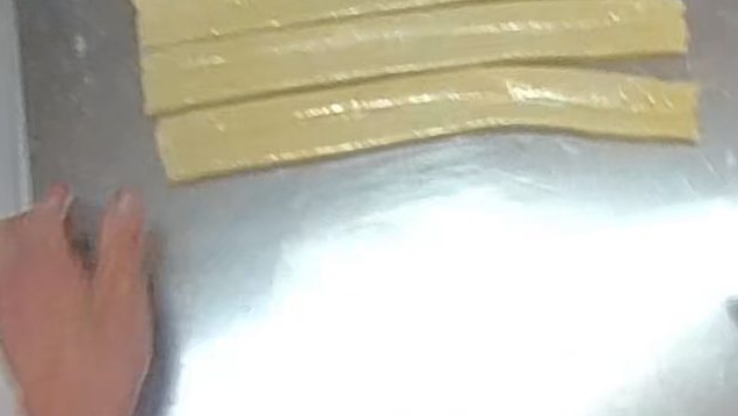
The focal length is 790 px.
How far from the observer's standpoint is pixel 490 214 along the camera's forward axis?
1.599 feet

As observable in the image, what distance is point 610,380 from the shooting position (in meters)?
0.457

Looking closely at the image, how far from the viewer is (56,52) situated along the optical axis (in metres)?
0.533

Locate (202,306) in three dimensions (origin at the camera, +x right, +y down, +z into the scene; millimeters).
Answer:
(-96, 57, 476)

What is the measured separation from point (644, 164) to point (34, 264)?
34.7 centimetres

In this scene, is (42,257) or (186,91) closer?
(42,257)

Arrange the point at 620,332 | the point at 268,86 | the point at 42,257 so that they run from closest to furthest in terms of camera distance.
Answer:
1. the point at 42,257
2. the point at 620,332
3. the point at 268,86

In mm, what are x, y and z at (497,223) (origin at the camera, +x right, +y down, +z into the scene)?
(80, 10, 486)

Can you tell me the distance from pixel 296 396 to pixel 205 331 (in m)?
0.064

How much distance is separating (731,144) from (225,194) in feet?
1.040

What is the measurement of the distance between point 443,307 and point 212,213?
149 mm

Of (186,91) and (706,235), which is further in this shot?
(186,91)

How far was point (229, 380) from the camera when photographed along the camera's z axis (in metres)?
0.468

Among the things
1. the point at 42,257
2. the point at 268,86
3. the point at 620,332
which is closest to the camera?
the point at 42,257

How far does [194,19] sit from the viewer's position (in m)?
0.528

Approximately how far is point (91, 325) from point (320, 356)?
135 mm

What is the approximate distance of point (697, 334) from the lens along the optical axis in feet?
1.465

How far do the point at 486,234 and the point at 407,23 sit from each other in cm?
14.6

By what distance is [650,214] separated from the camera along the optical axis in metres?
0.473

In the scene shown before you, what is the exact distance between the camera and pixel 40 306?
40.5 cm

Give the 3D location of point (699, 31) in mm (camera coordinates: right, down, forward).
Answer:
(218, -116, 500)

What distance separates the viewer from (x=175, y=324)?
0.477 m

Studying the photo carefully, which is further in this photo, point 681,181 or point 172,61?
point 172,61
